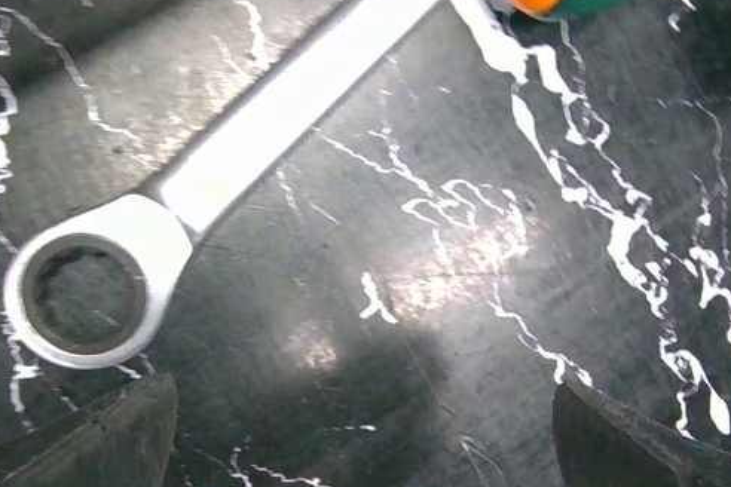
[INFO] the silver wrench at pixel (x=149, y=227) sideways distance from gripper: 5.1 cm left
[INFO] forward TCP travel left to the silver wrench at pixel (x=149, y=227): 3.2 cm
